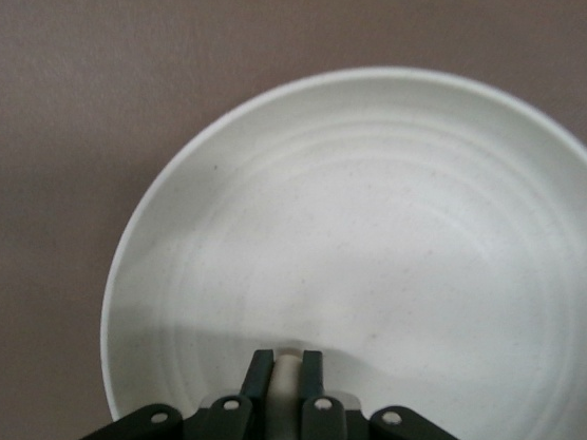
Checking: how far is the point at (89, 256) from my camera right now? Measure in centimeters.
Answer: Close to 16.8 cm.
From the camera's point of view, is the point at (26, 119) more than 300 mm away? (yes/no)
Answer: No
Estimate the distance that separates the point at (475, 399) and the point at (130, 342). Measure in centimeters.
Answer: Around 13.7 cm.
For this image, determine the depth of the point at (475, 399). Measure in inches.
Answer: Estimated at 6.3 in.
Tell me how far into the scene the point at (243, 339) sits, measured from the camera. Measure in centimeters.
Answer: 16.6 cm or so.
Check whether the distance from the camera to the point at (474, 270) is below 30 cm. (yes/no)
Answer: Yes
